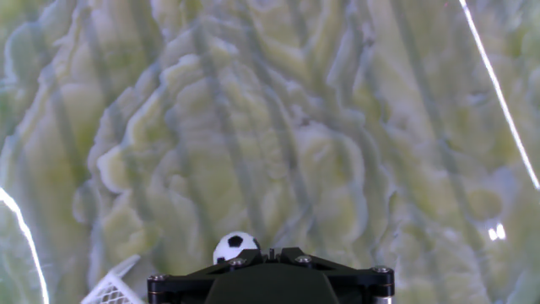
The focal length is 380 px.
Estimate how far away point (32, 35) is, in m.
0.296
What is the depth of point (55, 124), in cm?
29.5
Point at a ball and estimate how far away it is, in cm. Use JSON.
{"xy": [239, 241], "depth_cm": 28.7}
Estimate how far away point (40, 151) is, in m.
0.294
